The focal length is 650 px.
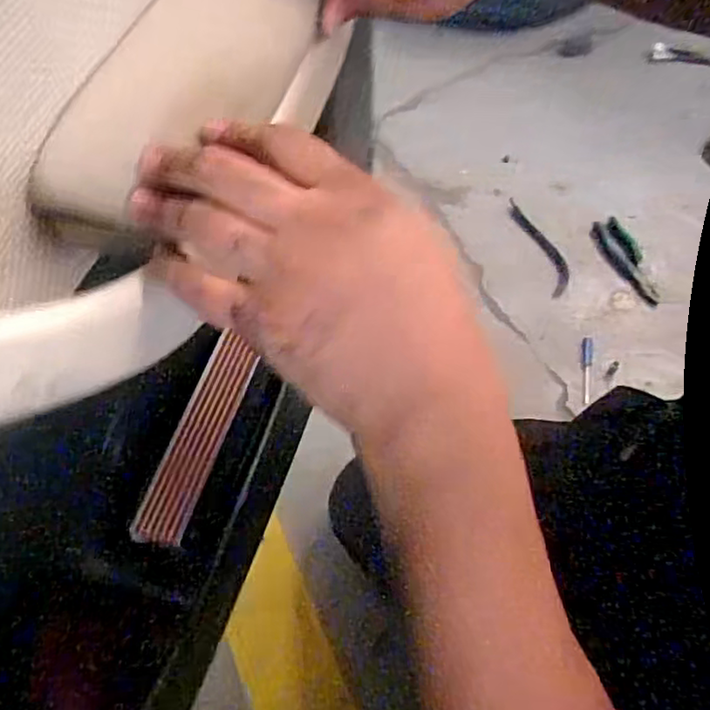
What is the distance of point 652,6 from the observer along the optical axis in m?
0.46

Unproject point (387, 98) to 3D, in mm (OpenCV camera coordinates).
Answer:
(72, -566, 1442)

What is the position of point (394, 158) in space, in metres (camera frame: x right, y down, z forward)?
(0.084, -0.417, 1.384)

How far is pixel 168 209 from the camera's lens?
27.0 cm

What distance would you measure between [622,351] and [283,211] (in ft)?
3.27

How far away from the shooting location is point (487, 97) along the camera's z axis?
1.45 m

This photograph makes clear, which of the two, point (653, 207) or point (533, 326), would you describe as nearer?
point (533, 326)

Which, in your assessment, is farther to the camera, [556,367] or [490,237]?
[490,237]

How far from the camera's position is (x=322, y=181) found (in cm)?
26.2

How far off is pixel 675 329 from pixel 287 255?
105.4cm

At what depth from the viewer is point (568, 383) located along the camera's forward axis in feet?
3.61

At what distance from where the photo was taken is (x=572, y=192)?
4.342 feet

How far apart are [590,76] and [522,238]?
44.4 cm

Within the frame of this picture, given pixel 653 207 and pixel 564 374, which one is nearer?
pixel 564 374

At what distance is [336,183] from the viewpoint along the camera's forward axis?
0.859 feet

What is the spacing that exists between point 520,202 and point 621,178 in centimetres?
20.9

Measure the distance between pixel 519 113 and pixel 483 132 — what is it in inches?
3.77

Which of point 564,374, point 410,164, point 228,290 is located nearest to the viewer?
point 228,290

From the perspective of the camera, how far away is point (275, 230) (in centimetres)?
24.8

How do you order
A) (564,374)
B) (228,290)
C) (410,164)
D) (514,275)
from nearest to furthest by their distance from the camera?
(228,290) → (564,374) → (514,275) → (410,164)

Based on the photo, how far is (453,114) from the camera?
143.6 cm

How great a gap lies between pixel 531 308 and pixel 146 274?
0.99 meters

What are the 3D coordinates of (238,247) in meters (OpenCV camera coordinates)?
(-0.045, -0.041, 0.250)
